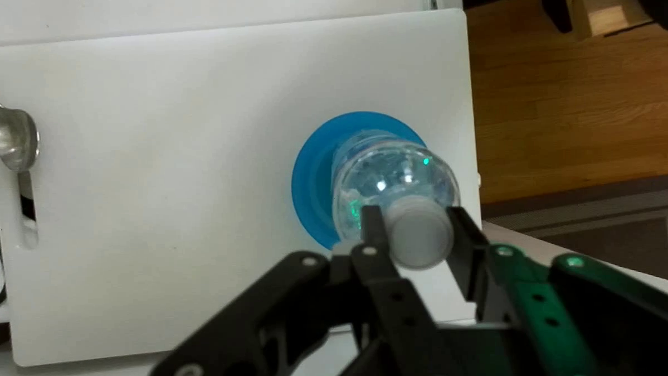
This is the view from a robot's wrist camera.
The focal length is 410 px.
1. In terms of depth, which comes first from the camera: the spot at pixel (390, 64) or the spot at pixel (494, 86)?
The spot at pixel (390, 64) is in front.
2. Measure the straight-line distance from the spot at pixel (494, 86) to the spot at pixel (488, 155). Report lengths in inches.
It's about 8.9 inches.
3. What's the camera's distance to the spot at pixel (488, 155) in inches?
Its depth is about 53.5 inches.
4. How far into the scene is the spot at pixel (92, 358), counting from the camera in inches?
About 15.4 inches from the camera.
5. What's the z-distance of the spot at pixel (40, 82) from the camera in inches?
About 14.6 inches.
6. How far into the scene is the spot at pixel (222, 58), counting from the camera in inches?
Around 14.8 inches.
